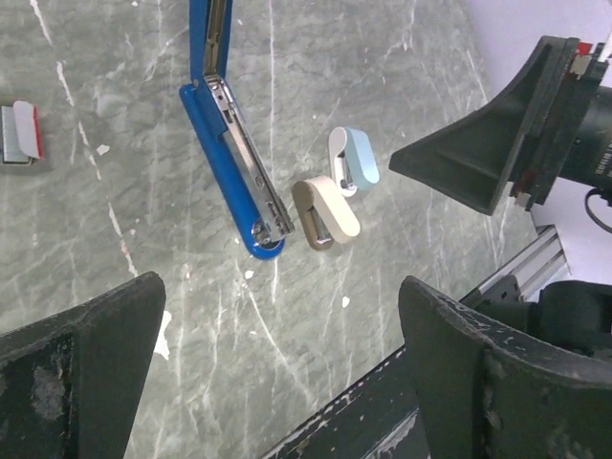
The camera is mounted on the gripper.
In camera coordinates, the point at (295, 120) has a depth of 39.3 centimetres.
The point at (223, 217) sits 33.0 centimetres from the camera.
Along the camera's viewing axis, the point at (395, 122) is 48.5 centimetres out.
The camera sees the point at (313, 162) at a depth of 39.8 centimetres.
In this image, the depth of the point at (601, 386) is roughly 5.1 centimetres.
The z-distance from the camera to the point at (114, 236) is 27.7 centimetres.
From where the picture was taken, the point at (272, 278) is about 34.9 centimetres away.
